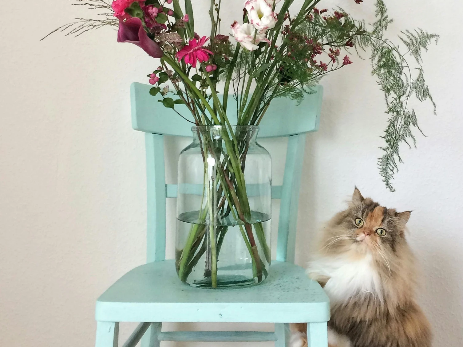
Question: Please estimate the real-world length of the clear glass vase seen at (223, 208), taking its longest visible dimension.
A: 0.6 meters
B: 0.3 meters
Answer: B: 0.3 meters

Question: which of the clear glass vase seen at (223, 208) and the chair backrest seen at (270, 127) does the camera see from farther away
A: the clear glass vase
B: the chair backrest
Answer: B: the chair backrest

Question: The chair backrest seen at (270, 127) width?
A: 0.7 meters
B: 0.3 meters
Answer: B: 0.3 meters

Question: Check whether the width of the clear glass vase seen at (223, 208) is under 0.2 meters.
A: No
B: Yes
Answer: B: Yes

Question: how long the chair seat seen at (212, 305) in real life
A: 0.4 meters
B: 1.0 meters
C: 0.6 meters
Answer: A: 0.4 meters

